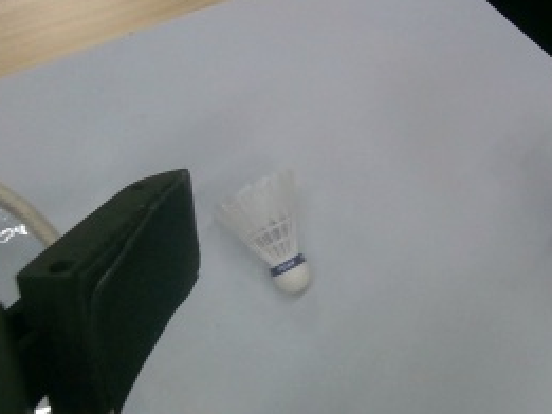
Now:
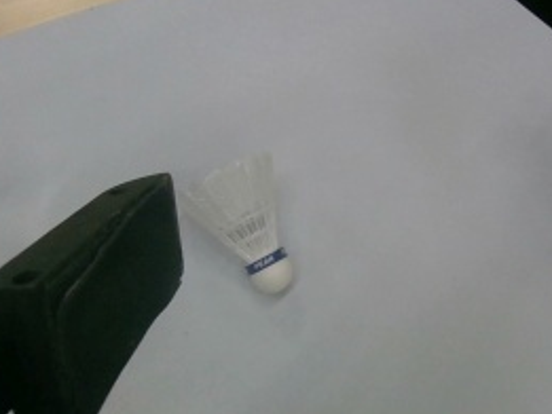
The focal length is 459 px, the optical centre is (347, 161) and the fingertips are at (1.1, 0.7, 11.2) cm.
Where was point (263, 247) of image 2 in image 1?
[285, 252]
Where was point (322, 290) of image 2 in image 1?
[335, 291]
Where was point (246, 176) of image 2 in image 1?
[272, 191]
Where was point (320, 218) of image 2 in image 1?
[333, 227]
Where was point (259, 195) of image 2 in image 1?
[283, 207]
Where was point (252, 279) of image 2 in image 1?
[275, 280]
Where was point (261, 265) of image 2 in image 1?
[283, 268]
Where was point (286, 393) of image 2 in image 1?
[304, 380]
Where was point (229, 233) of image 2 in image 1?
[256, 239]
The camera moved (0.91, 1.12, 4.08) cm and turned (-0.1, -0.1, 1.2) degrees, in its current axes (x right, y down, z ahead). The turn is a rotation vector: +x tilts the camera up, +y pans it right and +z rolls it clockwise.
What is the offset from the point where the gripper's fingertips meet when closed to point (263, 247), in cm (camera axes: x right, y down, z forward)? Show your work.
Match in image 1: (285, 252)
Lens distortion: small
Corrected for the turn = (285, 252) rotated by (0.1, 0.1, -1.2) degrees = (288, 252)
Disparity in x = 288 − 263 = 25 px
Pixels from centre = 288 − 347 = -59 px
Depth = (focal length × move right − pixels from centre × move ahead) / disparity = (459 × 0.91 − (-59) × 4.08) / 25 = (417.69 − (-240.72)) / 25 = 658.41 / 25 = 26.3 cm
Right of the camera = (x − centre x) × depth / focal length = (263 − 347) × 26.3 / 459 = -4.8 cm
Down from the camera = (y − centre y) × depth / focal length = (247 − 161) × 26.3 / 459 = 4.9 cm
Offset = (right, down, depth) − fingertips = (-4.8, 4.9, 26.3) − (1.1, 0.7, 11.2) = (-5.9, 4.2, 15.1) cm
Between the fingers? no
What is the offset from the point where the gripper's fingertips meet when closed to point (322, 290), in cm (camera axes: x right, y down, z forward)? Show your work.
Match in image 1: (335, 291)
Lens distortion: small, but the parallax is too slight for a reliable depth
Depth ≈ 28.9 cm
Right of the camera = (x − centre x) × depth / focal length = (322 − 347) × 28.9 / 459 = -1.6 cm
Down from the camera = (y − centre y) × depth / focal length = (290 − 161) × 28.9 / 459 = 8.1 cm
Offset = (right, down, depth) − fingertips = (-1.6, 8.1, 28.9) − (1.1, 0.7, 11.2) = (-2.7, 7.4, 17.7) cm
Between the fingers? no
